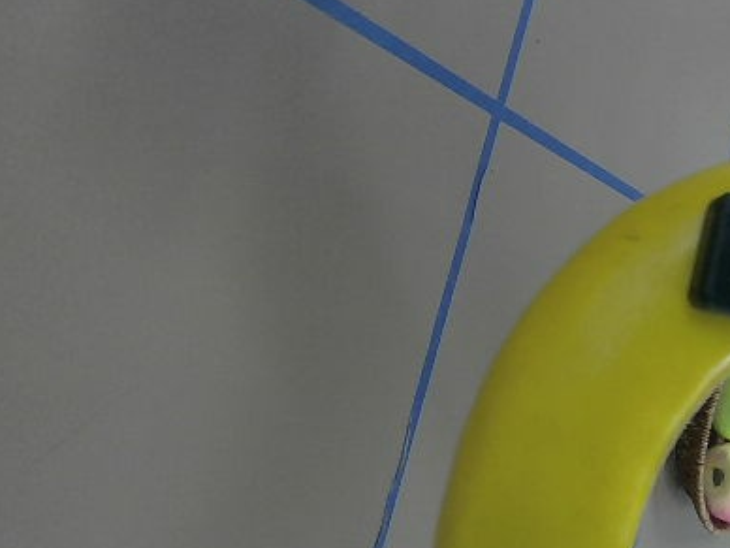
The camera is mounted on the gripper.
Prompt: Give me the depth of point [151, 417]. Tell me briefly.
Response: Around 421 millimeters.

Prompt: Please determine how far apart point [151, 417] and point [78, 27] are. Tell me briefly.
Response: Straight line: 178 millimeters.

Prompt: How far away from the viewer does point [15, 170] sit? Answer in a sentence.
Response: I'd say 351 millimeters.

Prompt: Which one is farther, camera-wise: point [621, 140] or point [78, 27]? Answer in a sentence.
Response: It's point [621, 140].

Prompt: dist point [164, 511] to point [621, 140]? Answer in a sentence.
Response: The distance is about 458 millimeters.

Prompt: Range to point [55, 72]? Tell me briefly.
Response: Roughly 354 millimeters.

Prompt: Tell me the distance from the viewpoint to point [145, 221]. Tell me briefly.
Response: Maybe 397 millimeters.

Prompt: Guess how far point [164, 511] is from the lens. Tell me briefly.
Response: Around 437 millimeters.

